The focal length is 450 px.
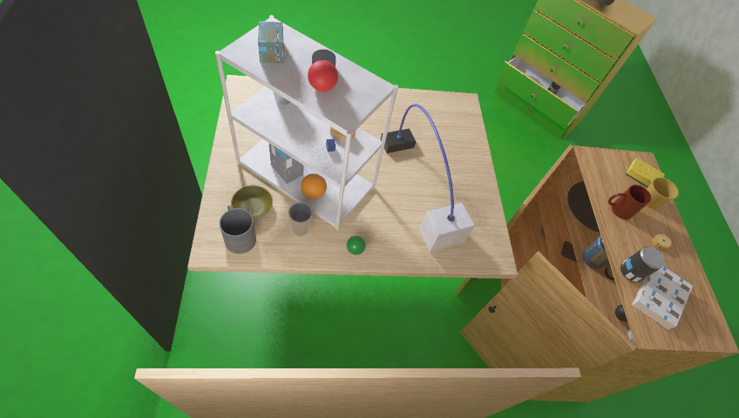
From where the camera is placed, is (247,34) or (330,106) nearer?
(330,106)

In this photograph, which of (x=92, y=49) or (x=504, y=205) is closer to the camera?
(x=92, y=49)

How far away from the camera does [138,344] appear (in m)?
1.901

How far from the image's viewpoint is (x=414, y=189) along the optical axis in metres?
1.474

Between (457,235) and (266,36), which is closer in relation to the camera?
(266,36)

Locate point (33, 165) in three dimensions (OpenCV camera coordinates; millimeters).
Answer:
(-696, -89, 928)

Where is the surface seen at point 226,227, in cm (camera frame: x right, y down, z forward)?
(-40.6, 5.3, 126.9)

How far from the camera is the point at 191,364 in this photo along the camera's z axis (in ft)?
6.182

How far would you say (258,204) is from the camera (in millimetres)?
1365

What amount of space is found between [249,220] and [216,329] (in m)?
0.929

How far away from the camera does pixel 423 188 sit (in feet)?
4.857

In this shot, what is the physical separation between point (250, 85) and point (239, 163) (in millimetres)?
363

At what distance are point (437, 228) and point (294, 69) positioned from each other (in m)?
0.578

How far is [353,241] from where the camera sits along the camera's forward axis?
1.279 m

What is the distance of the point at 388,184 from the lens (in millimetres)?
1472

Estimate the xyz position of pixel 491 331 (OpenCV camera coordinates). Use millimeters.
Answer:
(507, 510, 1866)

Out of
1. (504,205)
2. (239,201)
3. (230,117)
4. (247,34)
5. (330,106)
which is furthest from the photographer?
(504,205)

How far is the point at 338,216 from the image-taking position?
4.221 feet

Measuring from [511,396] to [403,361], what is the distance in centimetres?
82.4

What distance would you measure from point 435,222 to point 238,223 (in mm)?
569

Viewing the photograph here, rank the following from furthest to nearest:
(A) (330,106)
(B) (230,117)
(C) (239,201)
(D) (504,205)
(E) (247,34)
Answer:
(D) (504,205), (C) (239,201), (B) (230,117), (E) (247,34), (A) (330,106)

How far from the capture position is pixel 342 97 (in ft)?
3.455

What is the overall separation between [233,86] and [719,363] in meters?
2.570
